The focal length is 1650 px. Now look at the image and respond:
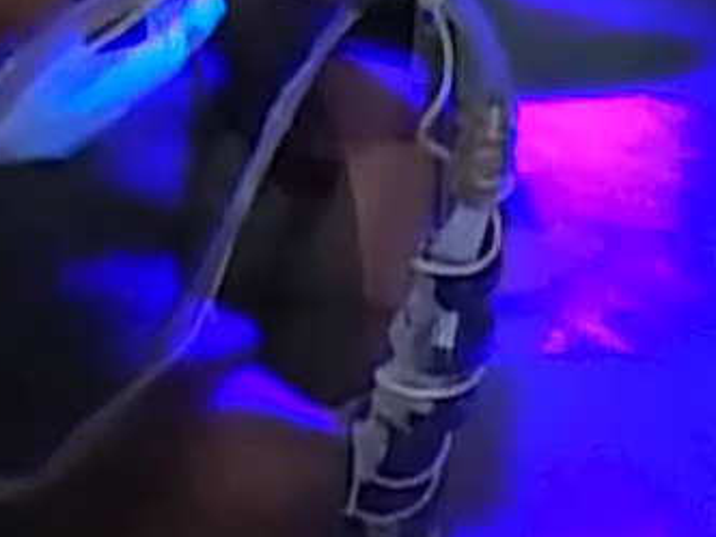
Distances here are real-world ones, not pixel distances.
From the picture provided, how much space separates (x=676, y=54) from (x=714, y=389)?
25.9 centimetres

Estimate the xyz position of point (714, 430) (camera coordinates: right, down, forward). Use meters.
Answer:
(0.127, 0.058, 0.581)

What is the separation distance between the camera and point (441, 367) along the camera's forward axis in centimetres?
40.5

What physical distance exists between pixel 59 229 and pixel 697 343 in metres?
0.293

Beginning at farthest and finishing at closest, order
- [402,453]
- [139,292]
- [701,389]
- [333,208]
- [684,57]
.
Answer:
1. [333,208]
2. [684,57]
3. [139,292]
4. [701,389]
5. [402,453]

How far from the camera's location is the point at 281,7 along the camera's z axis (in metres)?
0.843

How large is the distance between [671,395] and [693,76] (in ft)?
0.838

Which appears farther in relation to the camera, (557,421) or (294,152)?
(294,152)

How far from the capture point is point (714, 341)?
0.582 metres

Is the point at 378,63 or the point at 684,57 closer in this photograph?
the point at 684,57

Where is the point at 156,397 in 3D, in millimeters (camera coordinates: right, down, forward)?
(-78, 51, 662)

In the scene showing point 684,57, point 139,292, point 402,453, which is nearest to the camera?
point 402,453

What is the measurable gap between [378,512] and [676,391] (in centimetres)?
17.3

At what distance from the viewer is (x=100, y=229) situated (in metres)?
0.735

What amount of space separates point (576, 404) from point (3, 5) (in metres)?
0.240

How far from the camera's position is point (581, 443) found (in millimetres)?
593

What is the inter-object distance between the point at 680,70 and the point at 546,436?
0.263 meters

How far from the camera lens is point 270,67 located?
35.12 inches

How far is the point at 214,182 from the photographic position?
2.849 ft

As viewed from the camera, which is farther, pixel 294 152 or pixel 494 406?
pixel 294 152

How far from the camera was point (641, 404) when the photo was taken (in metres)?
0.588

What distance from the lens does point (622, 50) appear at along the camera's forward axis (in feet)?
2.608

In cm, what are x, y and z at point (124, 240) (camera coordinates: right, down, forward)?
(-10.0, -1.2, 73.4)
